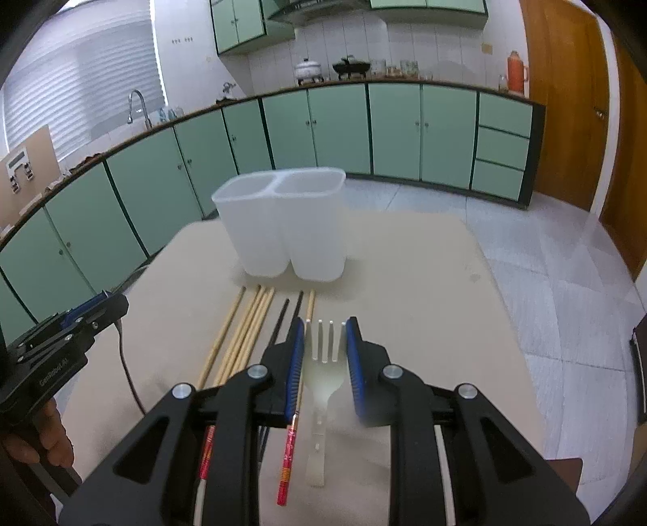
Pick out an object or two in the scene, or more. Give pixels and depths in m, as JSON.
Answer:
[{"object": "white plastic fork", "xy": [324, 380], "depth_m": 0.110}, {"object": "white two-compartment holder", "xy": [285, 227], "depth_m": 0.265}]

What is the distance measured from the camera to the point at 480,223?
4.025 ft

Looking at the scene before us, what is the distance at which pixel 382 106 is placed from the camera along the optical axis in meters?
1.35

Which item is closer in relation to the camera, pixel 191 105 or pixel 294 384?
pixel 294 384

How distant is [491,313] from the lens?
0.771ft

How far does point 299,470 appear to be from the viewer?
0.483 feet

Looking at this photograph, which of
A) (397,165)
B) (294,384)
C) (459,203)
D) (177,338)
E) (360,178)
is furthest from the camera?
(360,178)

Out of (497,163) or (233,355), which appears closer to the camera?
(233,355)

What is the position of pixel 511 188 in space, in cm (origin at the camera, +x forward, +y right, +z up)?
(124.6, 124.1, 50.6)

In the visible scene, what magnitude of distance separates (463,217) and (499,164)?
47.6 cm

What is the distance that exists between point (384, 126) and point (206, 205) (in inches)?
52.26

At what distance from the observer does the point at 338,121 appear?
1.57 m

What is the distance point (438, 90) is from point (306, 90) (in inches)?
36.65

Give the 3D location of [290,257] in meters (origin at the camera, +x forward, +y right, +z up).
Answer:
(0.306, -0.042, 0.009)

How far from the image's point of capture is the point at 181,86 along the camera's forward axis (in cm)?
144.1

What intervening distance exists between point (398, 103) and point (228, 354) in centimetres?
164.7

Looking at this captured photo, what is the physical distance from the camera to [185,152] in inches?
49.88

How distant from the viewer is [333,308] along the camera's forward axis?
0.28 metres
